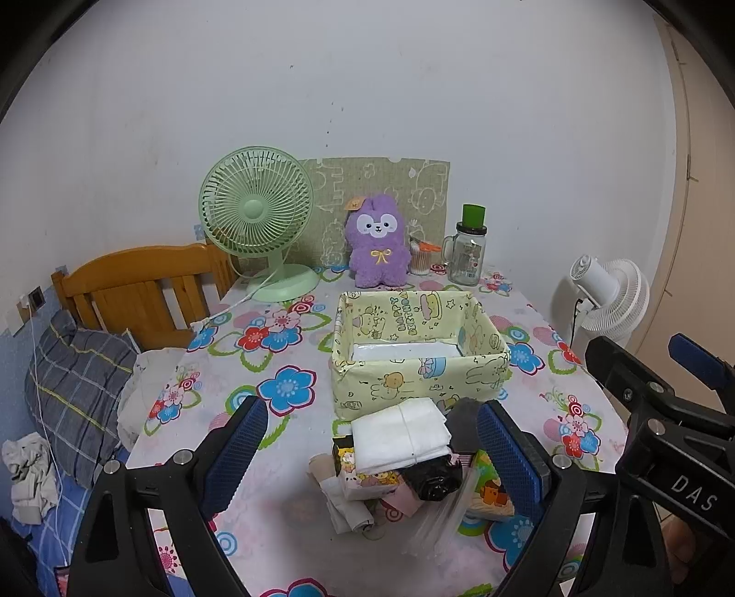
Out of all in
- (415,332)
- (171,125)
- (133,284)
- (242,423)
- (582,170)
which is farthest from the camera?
(133,284)

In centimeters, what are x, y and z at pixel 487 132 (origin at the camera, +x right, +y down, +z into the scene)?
(29.7, -47.9, 55.6)

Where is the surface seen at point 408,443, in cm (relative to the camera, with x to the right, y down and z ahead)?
(3.4, 11.0, 23.5)

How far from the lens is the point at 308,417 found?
333 mm

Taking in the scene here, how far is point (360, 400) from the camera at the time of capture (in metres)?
0.298

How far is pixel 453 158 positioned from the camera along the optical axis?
597mm

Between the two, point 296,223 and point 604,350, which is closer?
point 604,350

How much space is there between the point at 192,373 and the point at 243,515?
0.257 m

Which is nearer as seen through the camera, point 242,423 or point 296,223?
point 242,423

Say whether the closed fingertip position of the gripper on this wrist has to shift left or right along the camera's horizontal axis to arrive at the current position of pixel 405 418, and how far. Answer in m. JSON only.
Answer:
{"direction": "right", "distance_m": 0.033}

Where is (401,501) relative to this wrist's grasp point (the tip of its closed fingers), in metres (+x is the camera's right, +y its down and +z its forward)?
(0.030, 0.142, 0.104)

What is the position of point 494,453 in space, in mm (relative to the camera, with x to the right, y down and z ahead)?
(46, 50, 91)

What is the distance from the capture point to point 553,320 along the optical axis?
34.77 inches

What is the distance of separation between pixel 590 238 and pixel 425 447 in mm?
934

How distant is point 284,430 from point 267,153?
429mm

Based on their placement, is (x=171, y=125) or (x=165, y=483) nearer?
(x=165, y=483)

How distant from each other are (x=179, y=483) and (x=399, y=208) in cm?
70.3

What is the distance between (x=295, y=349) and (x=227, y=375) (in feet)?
0.392

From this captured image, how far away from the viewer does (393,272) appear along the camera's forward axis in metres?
0.610

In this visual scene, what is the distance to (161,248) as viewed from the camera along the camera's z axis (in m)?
0.619

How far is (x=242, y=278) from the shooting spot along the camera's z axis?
684 mm

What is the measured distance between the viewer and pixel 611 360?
86 millimetres

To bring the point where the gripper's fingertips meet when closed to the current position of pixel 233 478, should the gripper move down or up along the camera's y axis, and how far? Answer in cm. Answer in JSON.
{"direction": "down", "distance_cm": 1.8}

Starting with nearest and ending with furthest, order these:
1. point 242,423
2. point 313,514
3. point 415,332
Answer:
point 242,423, point 313,514, point 415,332

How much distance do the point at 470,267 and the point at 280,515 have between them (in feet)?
1.945

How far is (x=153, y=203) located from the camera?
0.573 meters

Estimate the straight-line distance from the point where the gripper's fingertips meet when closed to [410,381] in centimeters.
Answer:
15.9
